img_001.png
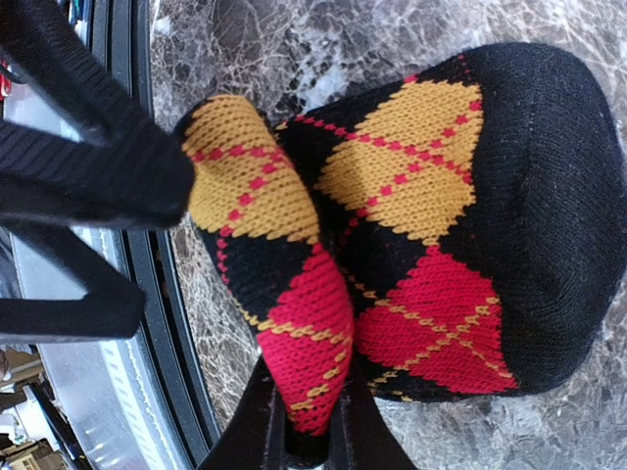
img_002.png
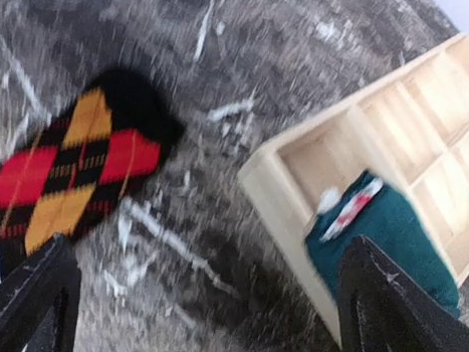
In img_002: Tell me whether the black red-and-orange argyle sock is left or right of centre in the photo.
left
